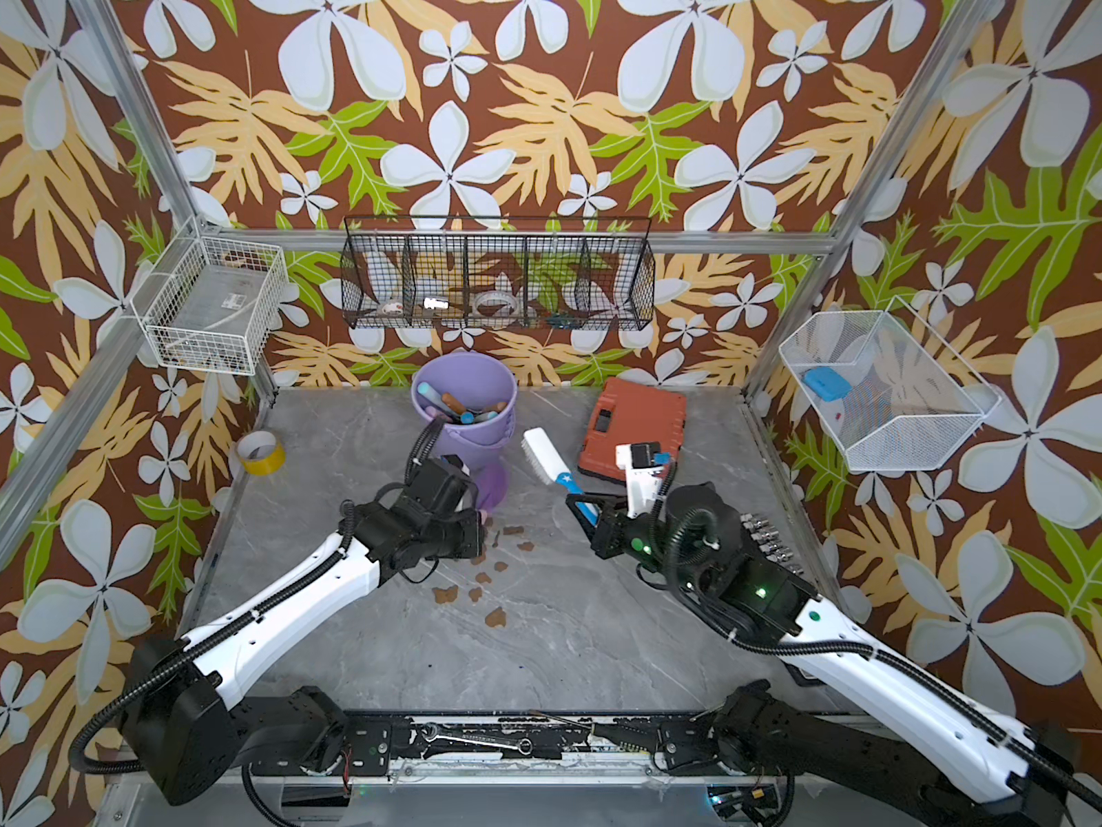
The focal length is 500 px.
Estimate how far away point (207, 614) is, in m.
0.895
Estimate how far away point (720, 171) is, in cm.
86.0
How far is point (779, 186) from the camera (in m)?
0.883
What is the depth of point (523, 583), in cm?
92.6
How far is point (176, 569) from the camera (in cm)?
90.3
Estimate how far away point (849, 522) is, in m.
0.930
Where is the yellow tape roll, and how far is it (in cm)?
(260, 453), 111.3 cm
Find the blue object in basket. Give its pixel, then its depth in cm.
(826, 382), 86.8 cm
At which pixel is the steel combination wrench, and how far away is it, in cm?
(429, 733), 77.2 cm
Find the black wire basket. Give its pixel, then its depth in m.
(427, 271), 0.984 m
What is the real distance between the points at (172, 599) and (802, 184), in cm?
132.1
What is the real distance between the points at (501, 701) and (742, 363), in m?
0.932
